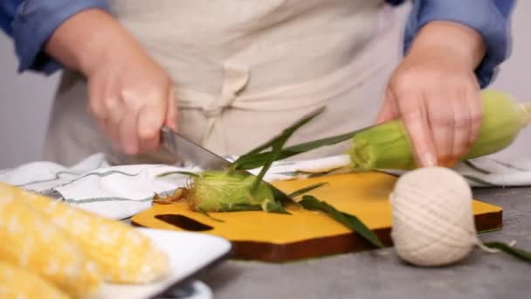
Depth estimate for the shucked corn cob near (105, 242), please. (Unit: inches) About 36.4 inches.
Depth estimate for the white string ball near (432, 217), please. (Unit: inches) About 39.0 inches.
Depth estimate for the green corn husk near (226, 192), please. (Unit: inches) About 46.5 inches.
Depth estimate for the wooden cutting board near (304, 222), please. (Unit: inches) About 43.6 inches.
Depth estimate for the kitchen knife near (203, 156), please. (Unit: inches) About 51.4 inches.
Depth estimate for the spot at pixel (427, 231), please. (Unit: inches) About 39.1 inches.
